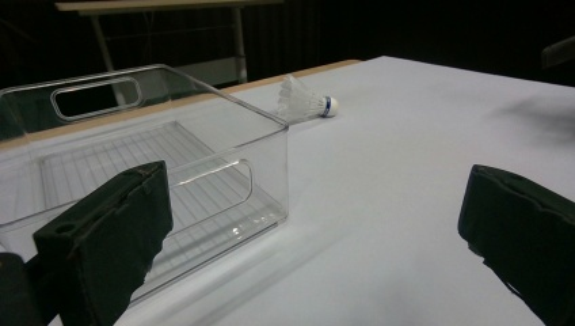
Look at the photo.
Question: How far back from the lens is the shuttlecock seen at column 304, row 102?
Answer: ~37.6 cm

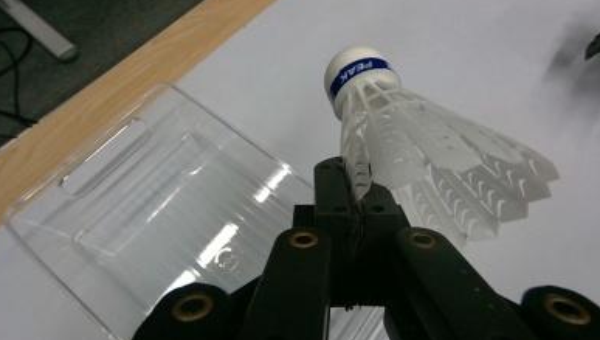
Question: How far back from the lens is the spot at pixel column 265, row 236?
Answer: ~31.1 cm

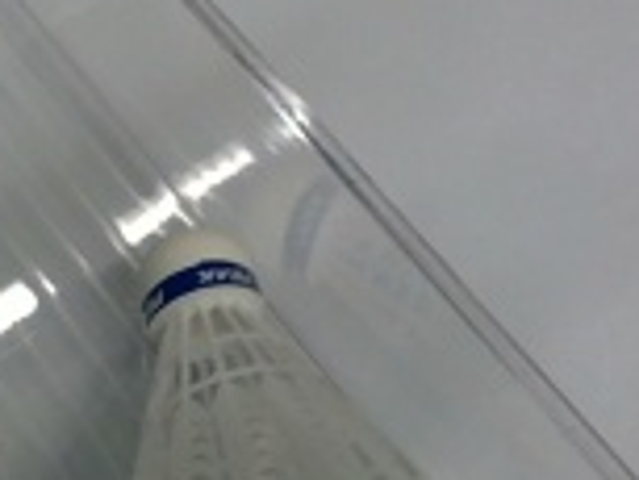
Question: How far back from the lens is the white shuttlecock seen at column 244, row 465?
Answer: ~19.5 cm

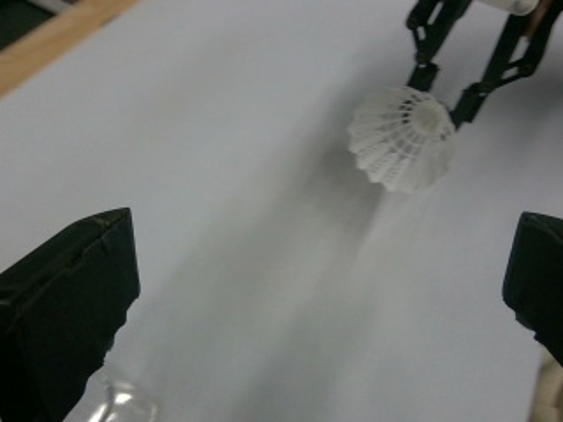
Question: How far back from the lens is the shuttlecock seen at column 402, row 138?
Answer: ~25.5 cm

